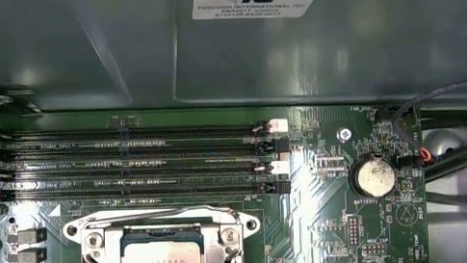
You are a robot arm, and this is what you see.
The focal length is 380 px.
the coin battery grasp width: 2.4cm
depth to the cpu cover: 19.8cm
